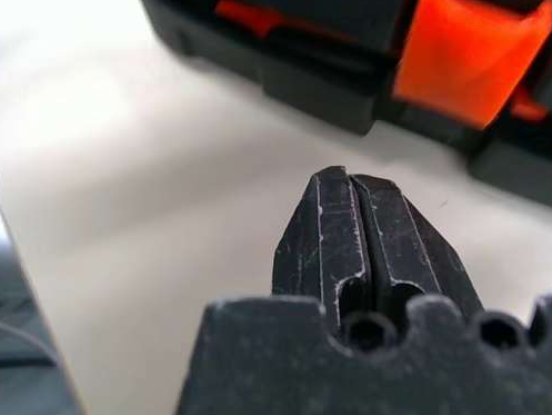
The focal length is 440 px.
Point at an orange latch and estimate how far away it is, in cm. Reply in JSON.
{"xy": [470, 51], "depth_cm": 9.1}
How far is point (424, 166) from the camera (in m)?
0.148
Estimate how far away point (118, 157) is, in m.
0.145
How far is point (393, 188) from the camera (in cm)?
8.6
